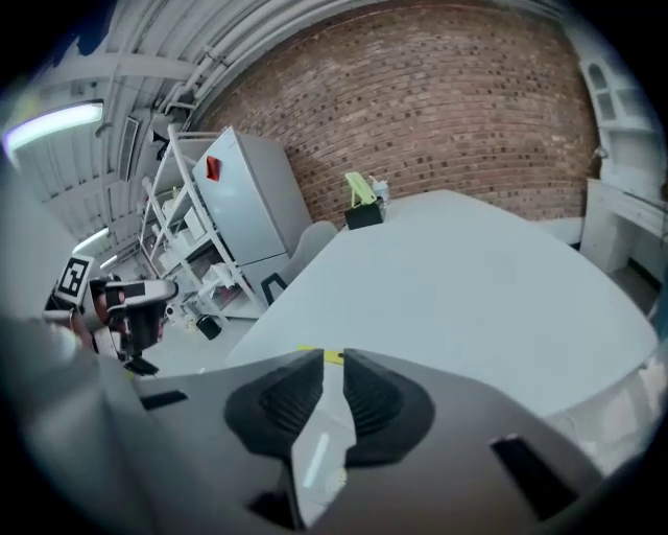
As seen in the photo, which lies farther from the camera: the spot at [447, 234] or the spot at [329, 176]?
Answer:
the spot at [329, 176]
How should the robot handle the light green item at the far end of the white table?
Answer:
Grip it gently and lift it slowly so the things beside it aren't knocked over.
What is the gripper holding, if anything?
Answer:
Nothing clearly visible
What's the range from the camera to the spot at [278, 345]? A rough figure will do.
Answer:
~0.21 m
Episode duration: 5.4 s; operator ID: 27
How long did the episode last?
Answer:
The episode lasted 5.4 s.
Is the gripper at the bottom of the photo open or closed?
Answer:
It looks nearly closed, with only a narrow gap between the black fingertips.
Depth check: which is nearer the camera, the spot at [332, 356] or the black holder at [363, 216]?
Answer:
the spot at [332, 356]
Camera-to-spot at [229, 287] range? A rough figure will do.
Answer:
~1.14 m
